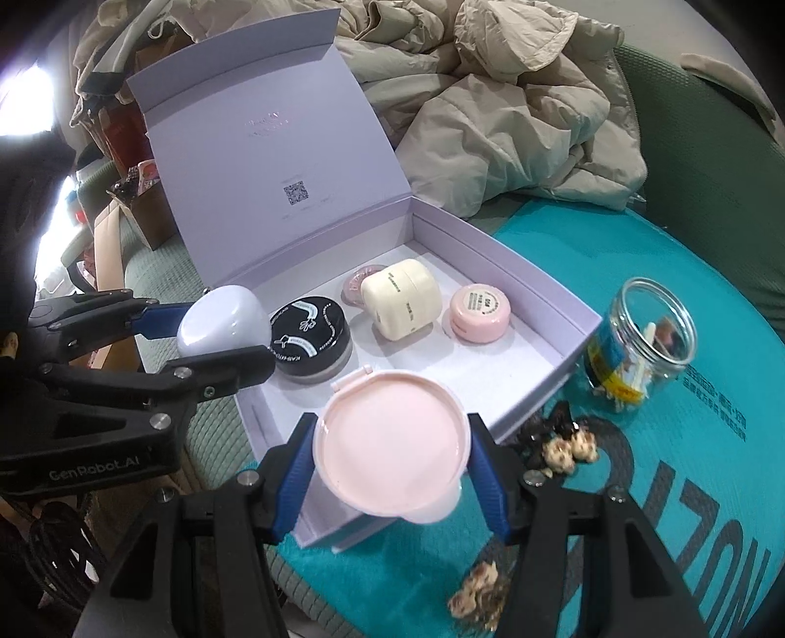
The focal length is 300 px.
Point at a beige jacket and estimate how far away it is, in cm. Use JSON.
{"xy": [515, 108], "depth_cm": 27.4}
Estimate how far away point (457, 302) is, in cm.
24.5
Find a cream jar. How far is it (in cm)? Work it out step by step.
Position in the image: (402, 304)
Opposite edges: (368, 314), (438, 285)
Apparent size = √((438 - 368)² + (314 - 285)²) = 76 px
Physical size ≈ 5.7 cm
Distance from the camera = focal length × physical size / apparent size = 300 × 5.7 / 76 = 22.5 cm
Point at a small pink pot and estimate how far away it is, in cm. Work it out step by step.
Position in the image: (481, 311)
Opposite edges: (448, 309), (509, 319)
Apparent size = √((509 - 448)² + (319 - 309)²) = 62 px
Physical size ≈ 5.0 cm
Distance from the camera = focal length × physical size / apparent size = 300 × 5.0 / 62 = 24.2 cm
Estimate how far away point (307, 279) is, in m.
0.29
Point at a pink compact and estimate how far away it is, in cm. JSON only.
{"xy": [390, 444], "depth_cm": 10.4}
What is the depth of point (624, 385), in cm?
17.3
